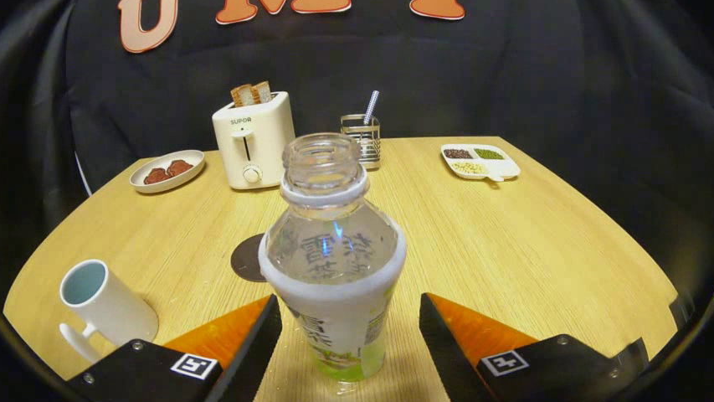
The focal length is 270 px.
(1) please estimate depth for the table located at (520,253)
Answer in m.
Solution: 0.291
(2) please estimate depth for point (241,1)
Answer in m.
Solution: 0.463
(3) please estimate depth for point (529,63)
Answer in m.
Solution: 0.562
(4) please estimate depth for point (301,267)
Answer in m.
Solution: 0.099
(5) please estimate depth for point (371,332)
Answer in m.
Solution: 0.127
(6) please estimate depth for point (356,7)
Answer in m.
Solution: 0.495
